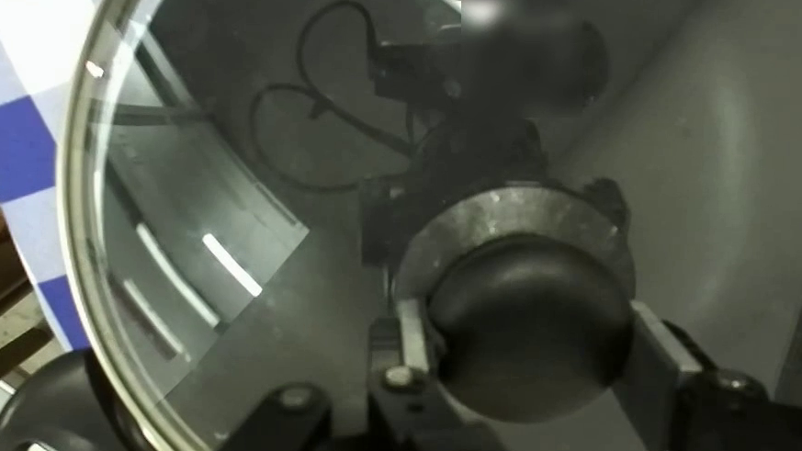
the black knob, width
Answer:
Around 4.3 cm.
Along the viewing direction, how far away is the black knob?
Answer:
Around 15.0 cm.
